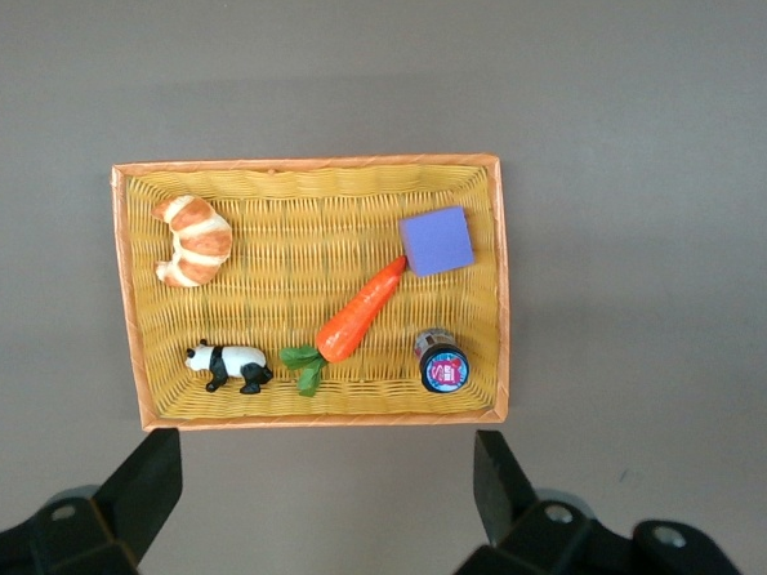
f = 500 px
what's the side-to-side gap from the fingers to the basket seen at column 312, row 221 Left 4.3cm
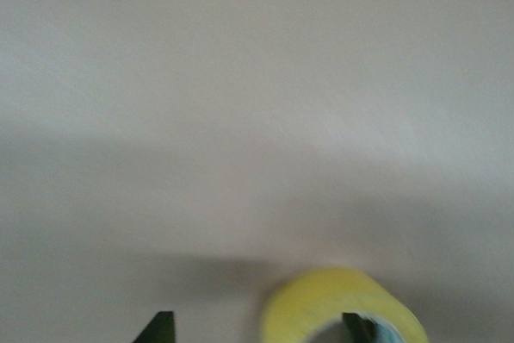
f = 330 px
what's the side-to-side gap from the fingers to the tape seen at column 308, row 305 Right 2.9cm
